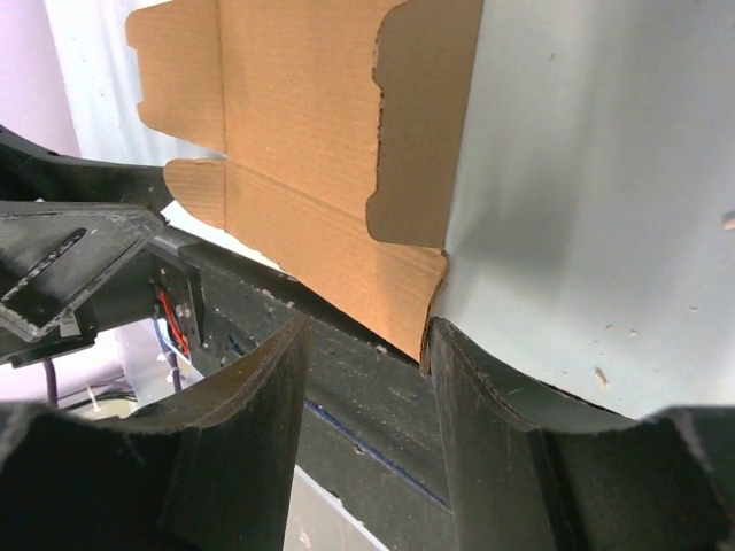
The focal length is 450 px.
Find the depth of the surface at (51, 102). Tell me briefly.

The surface at (51, 102) is at a depth of 22.7 inches.

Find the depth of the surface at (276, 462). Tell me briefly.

The surface at (276, 462) is at a depth of 4.0 inches.

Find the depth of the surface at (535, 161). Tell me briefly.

The surface at (535, 161) is at a depth of 5.2 inches.

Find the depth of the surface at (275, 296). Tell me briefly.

The surface at (275, 296) is at a depth of 10.9 inches.

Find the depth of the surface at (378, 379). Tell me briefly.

The surface at (378, 379) is at a depth of 8.5 inches.

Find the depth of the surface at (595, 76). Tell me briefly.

The surface at (595, 76) is at a depth of 4.5 inches.

